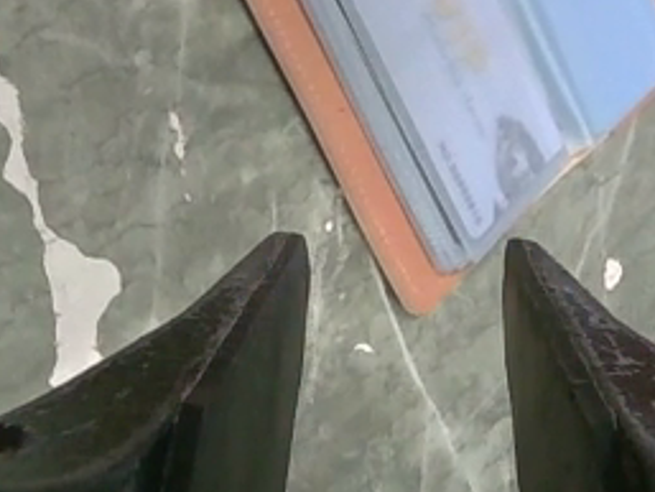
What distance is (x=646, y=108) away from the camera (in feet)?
1.097

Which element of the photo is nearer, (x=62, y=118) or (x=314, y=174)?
(x=62, y=118)

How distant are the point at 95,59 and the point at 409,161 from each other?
0.267 ft

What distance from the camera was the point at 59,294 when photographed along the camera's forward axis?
0.215 m

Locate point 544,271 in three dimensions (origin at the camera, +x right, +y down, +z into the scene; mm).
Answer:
(27, 3, 124)

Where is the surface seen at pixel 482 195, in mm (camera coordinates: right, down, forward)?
(42, -14, 265)

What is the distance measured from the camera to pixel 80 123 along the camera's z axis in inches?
8.56

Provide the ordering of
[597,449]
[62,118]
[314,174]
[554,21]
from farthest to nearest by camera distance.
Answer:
1. [554,21]
2. [314,174]
3. [62,118]
4. [597,449]

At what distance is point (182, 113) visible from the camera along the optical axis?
0.760 ft

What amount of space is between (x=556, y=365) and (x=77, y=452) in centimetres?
4.6

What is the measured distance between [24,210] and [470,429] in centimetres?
13.7

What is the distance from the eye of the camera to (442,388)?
27.6 centimetres

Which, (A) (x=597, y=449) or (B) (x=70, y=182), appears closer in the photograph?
(A) (x=597, y=449)

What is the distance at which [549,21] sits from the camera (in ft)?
0.940

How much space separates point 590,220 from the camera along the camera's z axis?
314 mm

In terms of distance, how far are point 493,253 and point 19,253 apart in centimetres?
13.6

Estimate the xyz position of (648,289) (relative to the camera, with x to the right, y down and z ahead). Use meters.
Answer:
(0.108, 0.015, 0.331)

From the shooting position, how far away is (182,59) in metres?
0.232

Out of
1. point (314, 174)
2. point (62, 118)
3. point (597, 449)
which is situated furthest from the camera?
point (314, 174)

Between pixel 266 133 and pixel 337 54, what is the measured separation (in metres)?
0.026

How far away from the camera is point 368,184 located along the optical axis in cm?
25.3

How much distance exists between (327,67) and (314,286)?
0.054 metres
